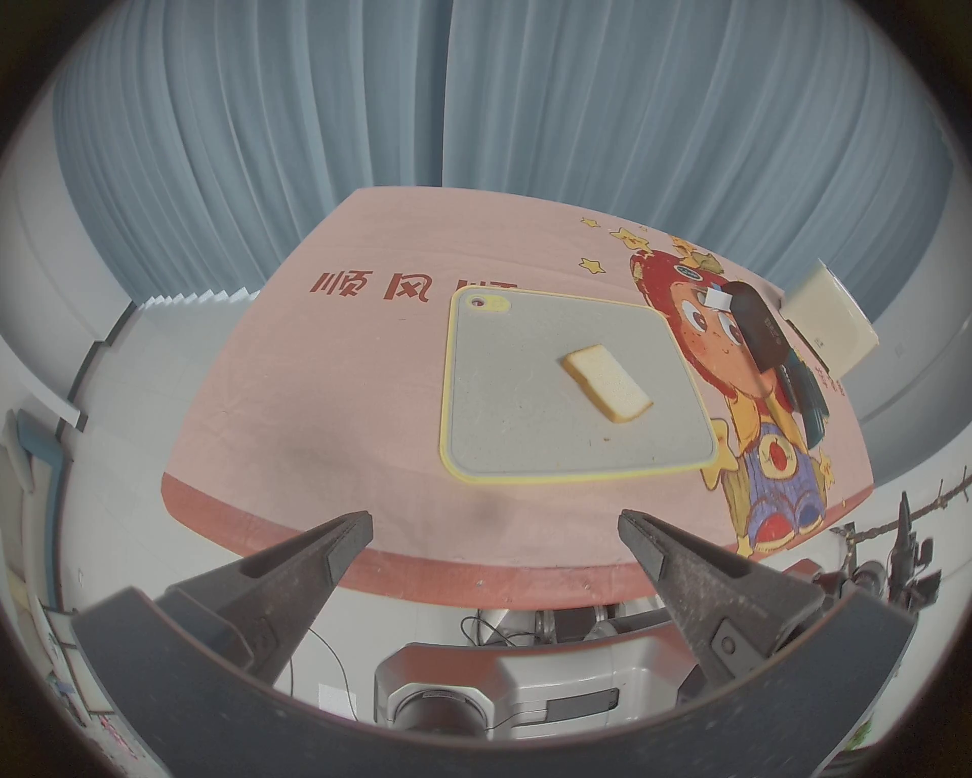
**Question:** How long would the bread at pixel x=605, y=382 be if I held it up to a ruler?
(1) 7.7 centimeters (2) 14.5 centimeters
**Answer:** (1) 7.7 centimeters

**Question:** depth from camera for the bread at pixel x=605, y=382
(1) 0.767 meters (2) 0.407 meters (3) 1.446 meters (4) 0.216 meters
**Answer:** (4) 0.216 meters

